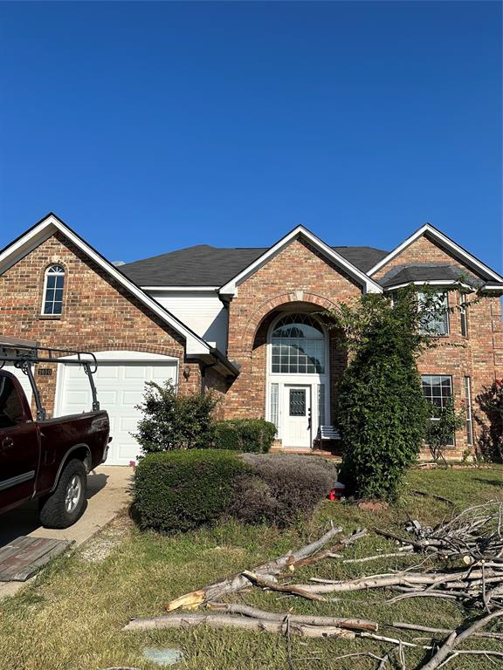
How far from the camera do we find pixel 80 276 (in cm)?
1159

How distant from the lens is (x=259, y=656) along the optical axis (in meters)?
3.05

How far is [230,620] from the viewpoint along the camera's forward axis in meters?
3.46

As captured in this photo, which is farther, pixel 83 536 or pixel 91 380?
pixel 91 380

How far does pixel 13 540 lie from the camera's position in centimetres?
529

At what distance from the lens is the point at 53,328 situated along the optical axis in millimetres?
11586

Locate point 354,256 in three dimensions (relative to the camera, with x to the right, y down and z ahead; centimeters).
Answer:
(481, -366, 1956)

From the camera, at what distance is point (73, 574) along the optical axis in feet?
14.5

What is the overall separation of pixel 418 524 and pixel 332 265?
10027mm

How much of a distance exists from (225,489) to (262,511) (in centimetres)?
59

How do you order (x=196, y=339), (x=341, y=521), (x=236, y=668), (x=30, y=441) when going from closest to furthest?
(x=236, y=668)
(x=30, y=441)
(x=341, y=521)
(x=196, y=339)

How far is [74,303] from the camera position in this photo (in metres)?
11.5

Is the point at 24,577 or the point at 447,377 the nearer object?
the point at 24,577

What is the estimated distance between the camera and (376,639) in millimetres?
3258

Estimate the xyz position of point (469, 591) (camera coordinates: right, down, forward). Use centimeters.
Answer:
(213, 252, 409)

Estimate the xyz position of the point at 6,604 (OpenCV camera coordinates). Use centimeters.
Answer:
(-220, 242, 376)

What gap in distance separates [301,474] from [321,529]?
847mm

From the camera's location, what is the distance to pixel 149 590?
406 cm

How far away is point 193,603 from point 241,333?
10860 mm

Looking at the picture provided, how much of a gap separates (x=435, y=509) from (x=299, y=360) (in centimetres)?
931

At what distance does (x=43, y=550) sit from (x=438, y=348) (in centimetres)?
1386

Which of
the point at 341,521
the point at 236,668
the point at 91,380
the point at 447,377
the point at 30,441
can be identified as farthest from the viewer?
the point at 447,377
